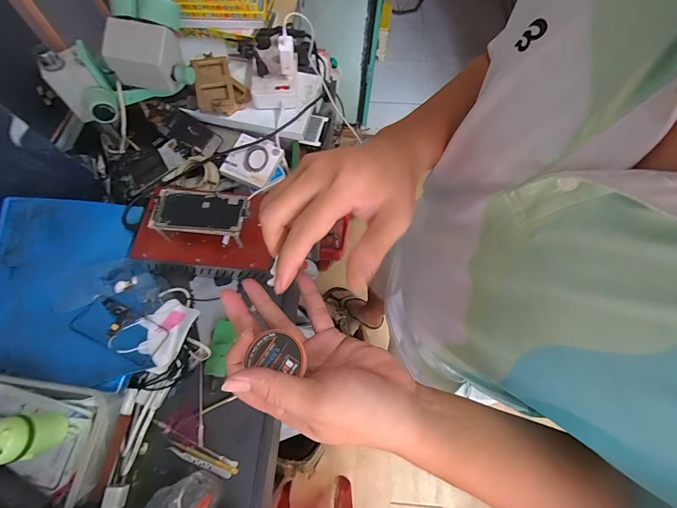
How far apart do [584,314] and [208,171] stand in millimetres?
690

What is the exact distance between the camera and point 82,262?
59.4 centimetres

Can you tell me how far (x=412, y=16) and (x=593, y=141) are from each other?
104.19 inches

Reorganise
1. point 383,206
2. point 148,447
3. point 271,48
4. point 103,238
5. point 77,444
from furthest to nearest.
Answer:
point 271,48 > point 103,238 > point 148,447 > point 77,444 > point 383,206

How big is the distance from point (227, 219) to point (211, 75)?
1.324ft

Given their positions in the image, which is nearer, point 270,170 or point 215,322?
point 215,322

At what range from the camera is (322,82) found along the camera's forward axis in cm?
82.5

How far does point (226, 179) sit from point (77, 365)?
43.8 cm

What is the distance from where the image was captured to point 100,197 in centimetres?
69.2

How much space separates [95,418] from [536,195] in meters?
0.626

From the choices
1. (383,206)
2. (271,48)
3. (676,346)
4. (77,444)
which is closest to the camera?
(676,346)

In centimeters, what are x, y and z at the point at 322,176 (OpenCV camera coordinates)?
(-1.2, -5.9, 24.6)

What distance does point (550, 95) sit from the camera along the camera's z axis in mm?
204

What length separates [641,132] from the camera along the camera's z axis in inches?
6.21

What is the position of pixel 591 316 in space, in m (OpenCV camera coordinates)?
(0.138, 0.034, 0.178)

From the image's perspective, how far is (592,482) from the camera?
0.270 metres

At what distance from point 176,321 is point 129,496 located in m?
0.274

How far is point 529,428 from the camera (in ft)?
0.983

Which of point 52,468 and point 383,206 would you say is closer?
point 383,206

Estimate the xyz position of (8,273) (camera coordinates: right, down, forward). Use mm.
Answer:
(-519, 31, 515)

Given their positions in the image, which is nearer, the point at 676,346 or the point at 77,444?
the point at 676,346

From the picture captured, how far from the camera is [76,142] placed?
2.249ft

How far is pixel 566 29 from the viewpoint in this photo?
0.651ft
